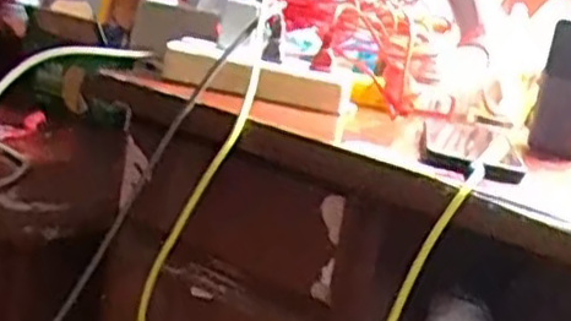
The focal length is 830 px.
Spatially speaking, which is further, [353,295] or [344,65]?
[344,65]

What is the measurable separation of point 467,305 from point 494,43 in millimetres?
295

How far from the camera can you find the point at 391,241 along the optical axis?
26.46 inches

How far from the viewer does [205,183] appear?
2.271 feet

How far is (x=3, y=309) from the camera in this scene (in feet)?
3.434

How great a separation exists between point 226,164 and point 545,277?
0.317 meters

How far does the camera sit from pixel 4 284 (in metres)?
0.998

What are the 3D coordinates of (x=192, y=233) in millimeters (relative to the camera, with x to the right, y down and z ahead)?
(-79, 62, 710)

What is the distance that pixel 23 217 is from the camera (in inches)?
31.68

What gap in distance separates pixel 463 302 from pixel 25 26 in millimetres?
772

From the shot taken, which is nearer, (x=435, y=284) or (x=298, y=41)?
(x=435, y=284)

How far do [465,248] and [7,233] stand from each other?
46.8 centimetres

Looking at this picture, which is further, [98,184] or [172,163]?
[98,184]

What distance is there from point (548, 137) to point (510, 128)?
0.096m

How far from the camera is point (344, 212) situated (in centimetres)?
65.8

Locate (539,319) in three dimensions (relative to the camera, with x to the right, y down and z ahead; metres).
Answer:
(0.233, 0.146, 0.772)

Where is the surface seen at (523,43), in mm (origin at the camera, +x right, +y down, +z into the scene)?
(257, -126, 897)

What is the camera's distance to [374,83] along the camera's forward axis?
2.990ft

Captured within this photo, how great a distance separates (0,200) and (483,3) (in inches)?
22.04

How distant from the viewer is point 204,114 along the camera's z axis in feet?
2.462

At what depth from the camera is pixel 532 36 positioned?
90.7 centimetres

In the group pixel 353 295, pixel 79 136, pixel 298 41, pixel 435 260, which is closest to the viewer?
pixel 353 295

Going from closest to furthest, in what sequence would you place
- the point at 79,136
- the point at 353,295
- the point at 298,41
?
the point at 353,295
the point at 298,41
the point at 79,136
